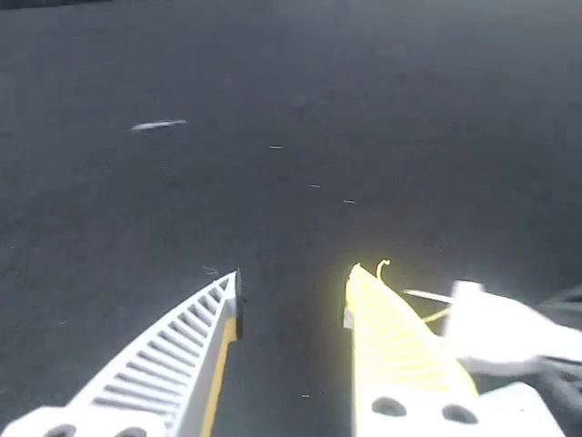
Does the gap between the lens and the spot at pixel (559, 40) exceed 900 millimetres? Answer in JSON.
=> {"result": false}
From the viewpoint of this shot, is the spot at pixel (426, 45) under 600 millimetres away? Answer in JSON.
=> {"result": true}
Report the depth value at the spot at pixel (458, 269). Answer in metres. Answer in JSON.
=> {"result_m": 0.229}
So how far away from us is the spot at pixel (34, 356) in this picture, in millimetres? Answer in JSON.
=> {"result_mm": 186}
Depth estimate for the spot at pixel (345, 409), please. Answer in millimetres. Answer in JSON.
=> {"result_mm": 182}
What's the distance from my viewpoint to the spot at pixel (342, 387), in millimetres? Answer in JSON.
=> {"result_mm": 188}
